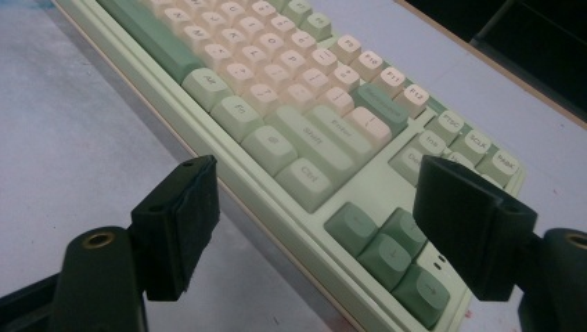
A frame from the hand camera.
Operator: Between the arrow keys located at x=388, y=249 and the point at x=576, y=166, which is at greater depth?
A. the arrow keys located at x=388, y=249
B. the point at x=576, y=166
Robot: B
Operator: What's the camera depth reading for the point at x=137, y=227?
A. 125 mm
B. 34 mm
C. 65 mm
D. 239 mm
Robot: C
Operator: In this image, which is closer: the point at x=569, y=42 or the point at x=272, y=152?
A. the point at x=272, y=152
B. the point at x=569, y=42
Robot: A
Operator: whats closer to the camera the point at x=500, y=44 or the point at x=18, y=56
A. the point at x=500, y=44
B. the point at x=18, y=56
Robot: B
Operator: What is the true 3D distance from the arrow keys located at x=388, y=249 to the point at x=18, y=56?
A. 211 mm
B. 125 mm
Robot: A
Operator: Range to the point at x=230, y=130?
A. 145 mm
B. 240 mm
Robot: A
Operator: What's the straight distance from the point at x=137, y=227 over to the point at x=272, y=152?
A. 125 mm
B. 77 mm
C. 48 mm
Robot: B
